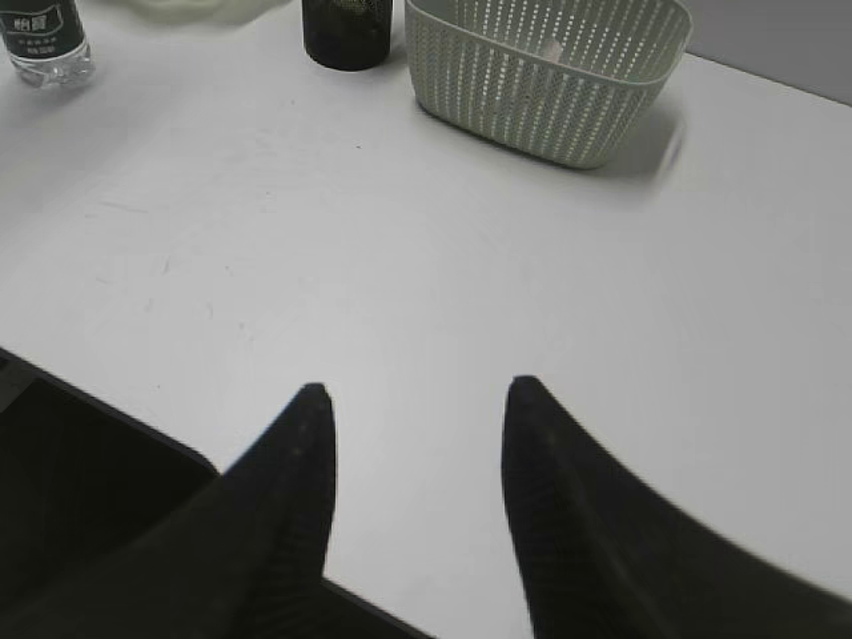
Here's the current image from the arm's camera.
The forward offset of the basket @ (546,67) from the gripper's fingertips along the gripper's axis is 37.0 cm.
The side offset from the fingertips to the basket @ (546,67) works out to 9.2 cm right.
